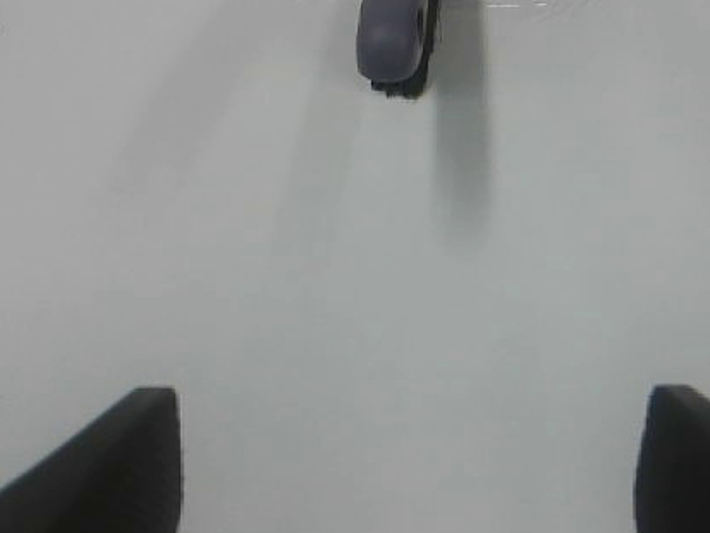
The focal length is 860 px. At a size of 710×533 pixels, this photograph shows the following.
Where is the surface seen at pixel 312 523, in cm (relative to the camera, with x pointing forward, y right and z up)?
(36.2, -1.7, -10.5)

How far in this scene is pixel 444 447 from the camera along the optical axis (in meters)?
0.380

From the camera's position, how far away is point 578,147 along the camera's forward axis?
0.491 metres

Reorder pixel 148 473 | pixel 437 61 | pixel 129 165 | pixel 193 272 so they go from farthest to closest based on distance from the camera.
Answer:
pixel 437 61, pixel 129 165, pixel 193 272, pixel 148 473

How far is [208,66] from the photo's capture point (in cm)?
53.9

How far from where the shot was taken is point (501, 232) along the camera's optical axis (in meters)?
0.452

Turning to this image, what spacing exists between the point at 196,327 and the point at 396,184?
0.135 m

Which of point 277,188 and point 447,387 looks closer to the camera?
point 447,387

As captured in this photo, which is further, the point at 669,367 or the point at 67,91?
the point at 67,91

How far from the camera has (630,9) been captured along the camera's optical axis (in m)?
0.570

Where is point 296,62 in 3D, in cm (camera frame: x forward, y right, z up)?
(54.1, -3.7, 12.9)

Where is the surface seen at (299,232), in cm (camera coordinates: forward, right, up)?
(45.4, -2.9, 1.8)

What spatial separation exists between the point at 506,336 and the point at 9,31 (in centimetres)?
37.4

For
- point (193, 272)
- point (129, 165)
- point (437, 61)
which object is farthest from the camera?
point (437, 61)

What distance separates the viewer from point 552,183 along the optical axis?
474mm

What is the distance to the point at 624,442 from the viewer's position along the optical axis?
0.379 metres

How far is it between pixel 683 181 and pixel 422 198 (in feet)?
0.486

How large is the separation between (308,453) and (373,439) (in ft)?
0.095

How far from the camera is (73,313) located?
0.427 m

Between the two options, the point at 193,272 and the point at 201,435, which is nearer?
the point at 201,435

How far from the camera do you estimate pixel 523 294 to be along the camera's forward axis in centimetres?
42.7

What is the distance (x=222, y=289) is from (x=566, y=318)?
0.559ft
